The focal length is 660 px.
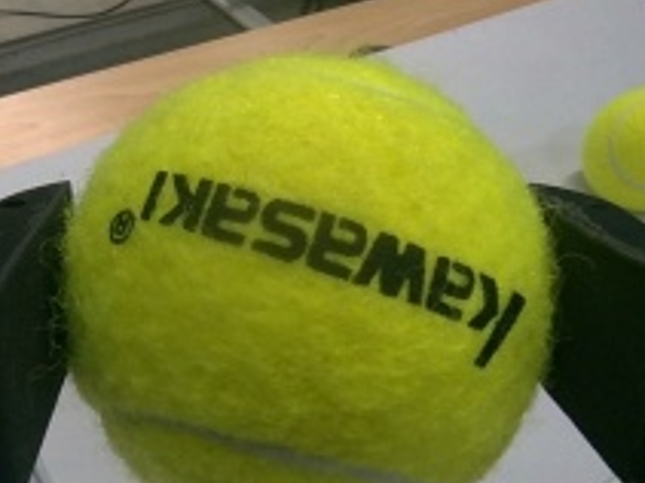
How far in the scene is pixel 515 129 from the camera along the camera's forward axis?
0.443 meters

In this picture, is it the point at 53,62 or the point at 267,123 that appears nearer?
the point at 267,123

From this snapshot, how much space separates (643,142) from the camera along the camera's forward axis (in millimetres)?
356

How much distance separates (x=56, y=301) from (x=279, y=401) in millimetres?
38

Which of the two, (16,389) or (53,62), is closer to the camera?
(16,389)

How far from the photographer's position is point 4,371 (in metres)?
0.074

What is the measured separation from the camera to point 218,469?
82mm

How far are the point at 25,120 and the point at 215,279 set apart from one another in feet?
1.293

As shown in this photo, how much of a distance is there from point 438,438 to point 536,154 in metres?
0.369

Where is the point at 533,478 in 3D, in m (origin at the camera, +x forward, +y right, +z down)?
(0.258, 0.081, 0.092)

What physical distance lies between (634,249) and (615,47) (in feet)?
1.678

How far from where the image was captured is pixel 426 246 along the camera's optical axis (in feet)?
0.262

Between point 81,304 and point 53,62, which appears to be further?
point 53,62

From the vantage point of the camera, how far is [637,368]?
3.41 inches

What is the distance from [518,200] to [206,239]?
0.138 feet

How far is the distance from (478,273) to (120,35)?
190.2cm

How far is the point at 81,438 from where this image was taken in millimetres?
235

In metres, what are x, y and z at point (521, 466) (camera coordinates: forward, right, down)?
(0.261, 0.077, 0.088)

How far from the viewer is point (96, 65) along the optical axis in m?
1.675

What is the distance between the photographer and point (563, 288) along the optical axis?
10.2 centimetres

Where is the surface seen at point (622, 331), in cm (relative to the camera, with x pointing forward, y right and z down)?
(8.9, 3.8, 1.2)
